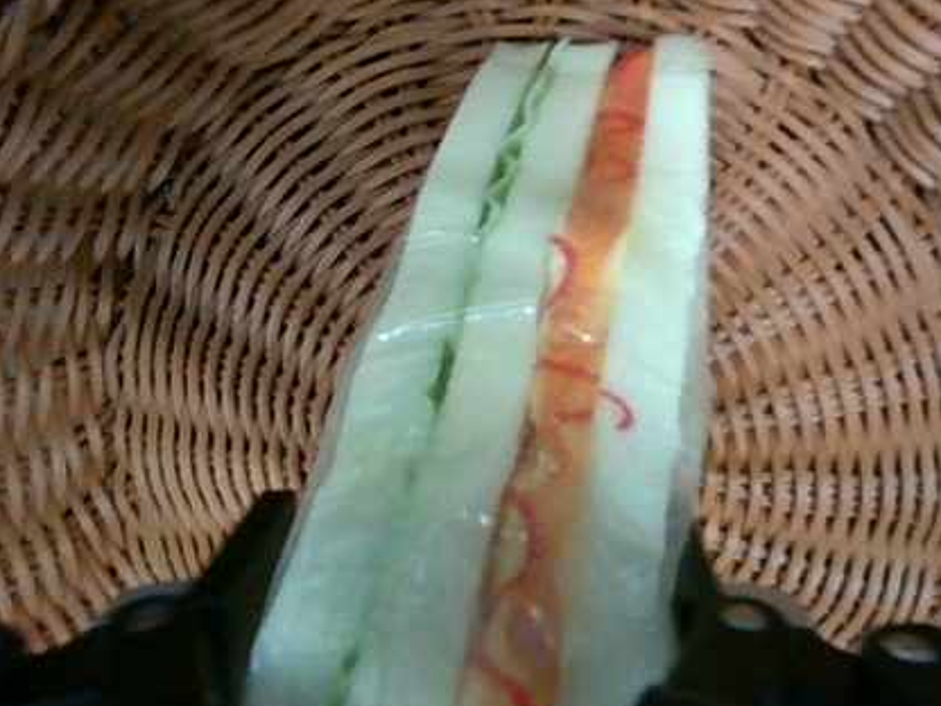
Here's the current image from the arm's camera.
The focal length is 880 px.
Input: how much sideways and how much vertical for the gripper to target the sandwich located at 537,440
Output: Roughly 1.1 cm right and 3.1 cm up.
